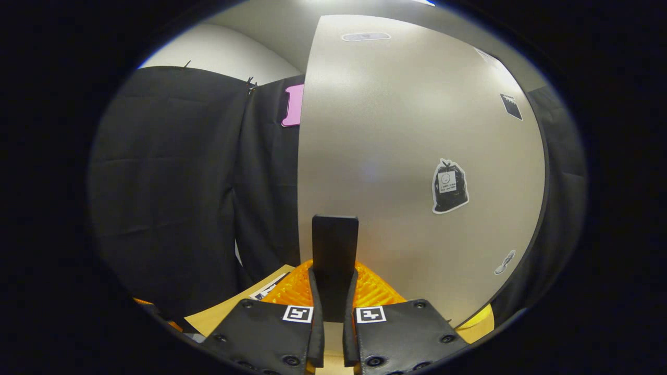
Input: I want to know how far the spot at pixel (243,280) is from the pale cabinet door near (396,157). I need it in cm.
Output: roughly 131.6cm
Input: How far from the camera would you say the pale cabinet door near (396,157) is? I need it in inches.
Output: roughly 5.0in
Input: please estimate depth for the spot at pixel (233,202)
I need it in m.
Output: roughly 0.918m
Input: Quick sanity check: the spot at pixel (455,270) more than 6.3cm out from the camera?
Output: yes
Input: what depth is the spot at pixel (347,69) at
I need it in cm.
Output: roughly 12.2cm
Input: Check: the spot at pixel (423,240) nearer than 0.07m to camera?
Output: no
